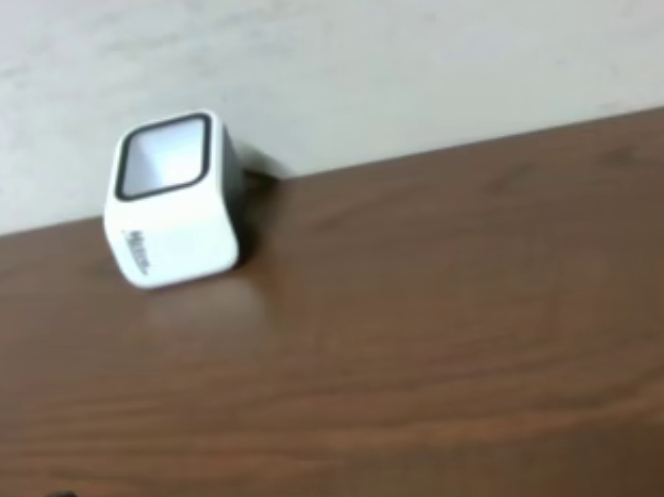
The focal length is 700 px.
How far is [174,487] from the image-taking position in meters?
0.342

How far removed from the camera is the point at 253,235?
1.825 feet

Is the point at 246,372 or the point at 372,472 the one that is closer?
the point at 372,472

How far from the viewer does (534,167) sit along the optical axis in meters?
0.519

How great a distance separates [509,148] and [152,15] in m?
0.302

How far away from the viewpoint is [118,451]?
0.377 meters

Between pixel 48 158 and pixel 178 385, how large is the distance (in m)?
0.338

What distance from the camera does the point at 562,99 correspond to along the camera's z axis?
560 millimetres

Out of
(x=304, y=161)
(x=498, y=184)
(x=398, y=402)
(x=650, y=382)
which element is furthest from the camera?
(x=304, y=161)

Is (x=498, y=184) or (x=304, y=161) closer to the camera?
(x=498, y=184)

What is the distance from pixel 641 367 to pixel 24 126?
0.557 metres

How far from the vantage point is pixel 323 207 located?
1.845 ft

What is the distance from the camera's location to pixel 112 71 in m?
0.611

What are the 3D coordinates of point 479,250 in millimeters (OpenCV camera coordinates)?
(97, 1, 444)

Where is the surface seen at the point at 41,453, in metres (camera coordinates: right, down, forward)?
(-0.157, 0.113, 0.396)

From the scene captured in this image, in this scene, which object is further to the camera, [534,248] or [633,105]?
[633,105]

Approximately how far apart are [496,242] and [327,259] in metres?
0.118

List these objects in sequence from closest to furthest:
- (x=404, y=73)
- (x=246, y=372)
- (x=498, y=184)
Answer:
1. (x=246, y=372)
2. (x=498, y=184)
3. (x=404, y=73)

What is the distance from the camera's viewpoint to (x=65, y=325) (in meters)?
0.518

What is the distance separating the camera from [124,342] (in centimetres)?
47.3

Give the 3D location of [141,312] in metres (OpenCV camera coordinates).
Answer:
(-0.129, 0.045, 0.501)

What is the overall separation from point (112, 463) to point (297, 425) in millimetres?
100

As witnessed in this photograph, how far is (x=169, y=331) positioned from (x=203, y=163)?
123 millimetres
